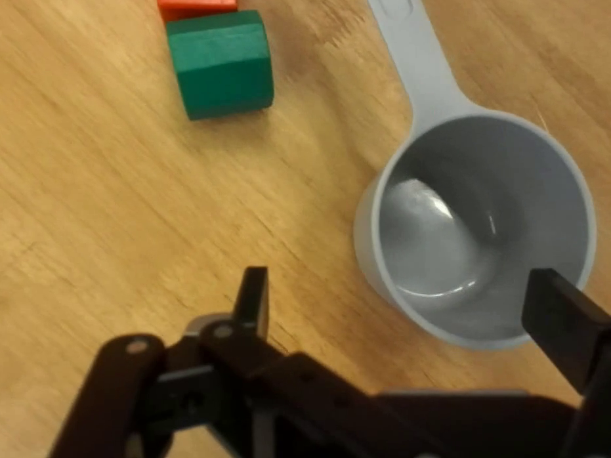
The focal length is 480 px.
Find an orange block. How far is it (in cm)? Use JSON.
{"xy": [188, 10], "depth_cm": 19.7}
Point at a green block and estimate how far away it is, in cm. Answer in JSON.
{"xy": [217, 42], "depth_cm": 18.6}
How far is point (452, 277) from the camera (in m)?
0.229
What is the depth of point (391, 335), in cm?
22.7
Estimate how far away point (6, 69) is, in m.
0.211
